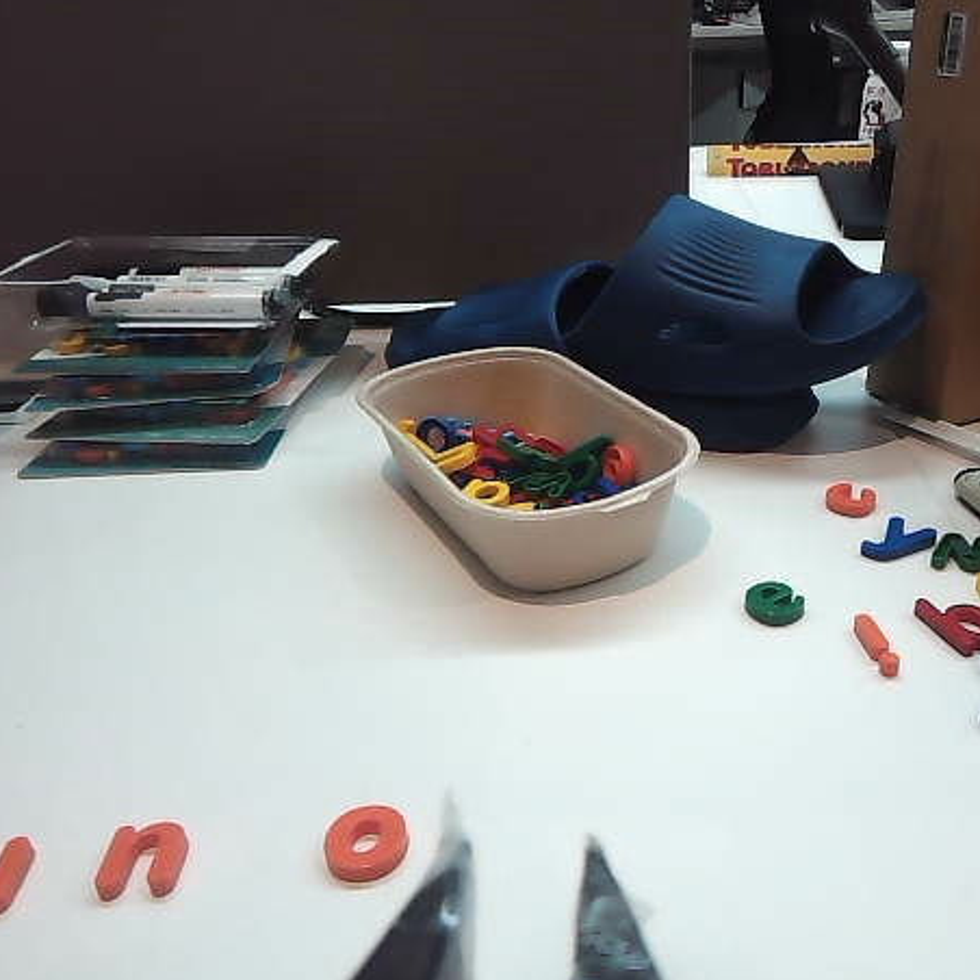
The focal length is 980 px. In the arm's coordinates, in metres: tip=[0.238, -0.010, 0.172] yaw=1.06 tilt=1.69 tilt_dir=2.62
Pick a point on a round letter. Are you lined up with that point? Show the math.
Round letter: pixel (369, 844)
Going straight down, the gripper lands: below the picture
Gap right in the picture ≈ -0.072 m
Gap up in the picture ≈ 0.155 m
Picture right, in the arm's axes = (cos(yaw), sin(yaw)) = (cos(1.06), sin(1.06)) = (0.489, 0.872)
Picture up, in the arm's axes = (-sin(yaw), cos(yaw)) = (-0.872, 0.489)
Move = gap right · picture right + gap up · picture up = -0.072 · (0.489, 0.872) + 0.155 · (-0.872, 0.489) = (-0.170, 0.013) m
Goal = tip + move = (0.238, -0.010) + (-0.170, 0.013) = (0.068, 0.003) m
Distance to move = √((-0.170)² + 0.013²) = 0.170 m
Lined up (within 0.02 m)? 0.170 ≥ 0.02, so no
